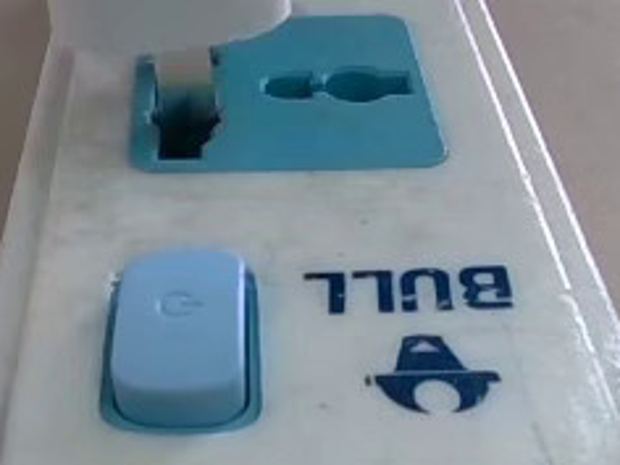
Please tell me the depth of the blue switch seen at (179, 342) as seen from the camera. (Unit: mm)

approximately 85 mm

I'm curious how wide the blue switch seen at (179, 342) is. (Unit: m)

approximately 0.013 m

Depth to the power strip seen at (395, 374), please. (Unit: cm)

approximately 8.6 cm

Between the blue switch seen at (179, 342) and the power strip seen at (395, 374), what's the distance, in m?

approximately 0.018 m

